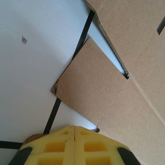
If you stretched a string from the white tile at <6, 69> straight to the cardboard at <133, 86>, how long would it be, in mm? approx. 104mm
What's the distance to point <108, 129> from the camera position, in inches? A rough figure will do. approx. 5in
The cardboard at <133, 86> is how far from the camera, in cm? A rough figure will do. approx. 13cm
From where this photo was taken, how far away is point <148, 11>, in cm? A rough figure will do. approx. 12cm
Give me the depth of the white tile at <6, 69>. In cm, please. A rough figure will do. approx. 7cm
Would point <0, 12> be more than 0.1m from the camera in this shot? no
